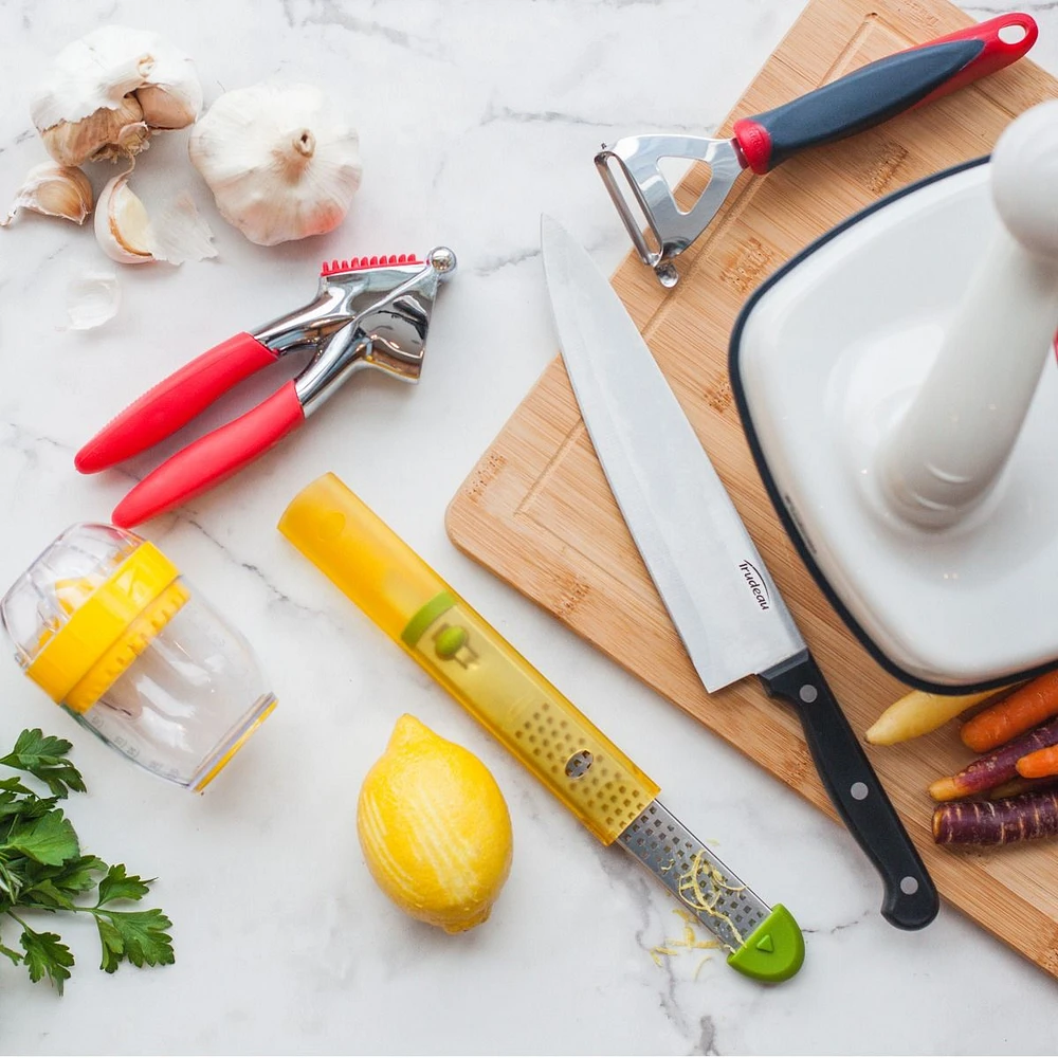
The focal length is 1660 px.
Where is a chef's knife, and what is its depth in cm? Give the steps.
Position in the image: (710, 555)
Edge pixels: (541, 227), (922, 926)
Size in pixels = √((922 − 541)² + (926 − 227)²) = 796 px
True size ≈ 32.4 cm
Distance = focal length × true size / size in pixels = 1660 × 32.4 / 796 = 67.6 cm
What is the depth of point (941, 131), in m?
0.685
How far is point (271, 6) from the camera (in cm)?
71.2
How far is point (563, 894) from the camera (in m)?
0.696
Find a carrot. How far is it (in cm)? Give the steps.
Position in the image: (919, 715)
Edge pixels: (865, 735), (1000, 691)
Size in pixels = √((1000 − 865)² + (735 − 691)²) = 142 px
True size ≈ 5.6 cm
Distance = focal length × true size / size in pixels = 1660 × 5.6 / 142 = 65.5 cm
